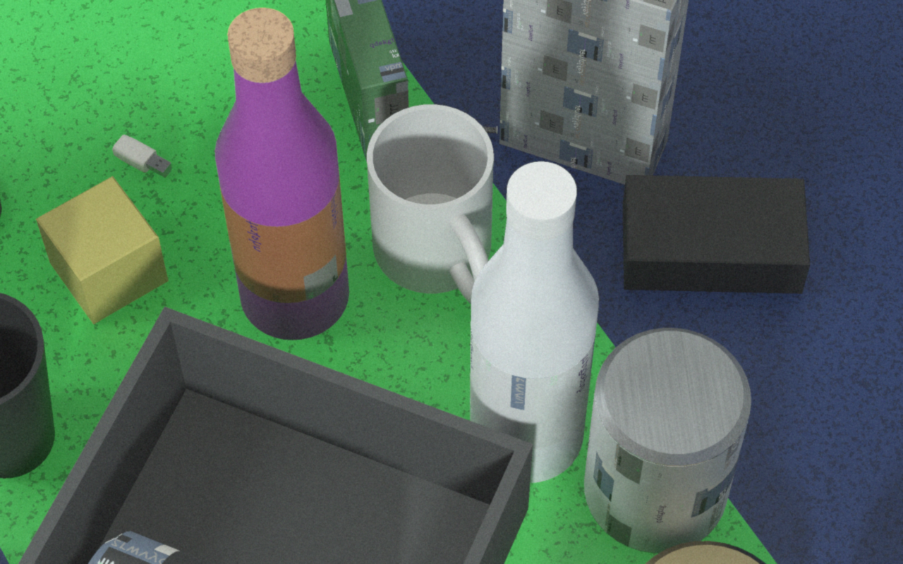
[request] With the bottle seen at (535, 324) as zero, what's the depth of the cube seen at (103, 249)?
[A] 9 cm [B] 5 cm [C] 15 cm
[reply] C
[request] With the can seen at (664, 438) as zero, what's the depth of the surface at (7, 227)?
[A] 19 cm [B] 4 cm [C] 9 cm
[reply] A
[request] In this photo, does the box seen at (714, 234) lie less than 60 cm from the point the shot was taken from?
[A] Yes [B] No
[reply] B
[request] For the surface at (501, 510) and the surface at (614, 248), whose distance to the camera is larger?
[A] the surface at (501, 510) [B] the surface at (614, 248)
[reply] B
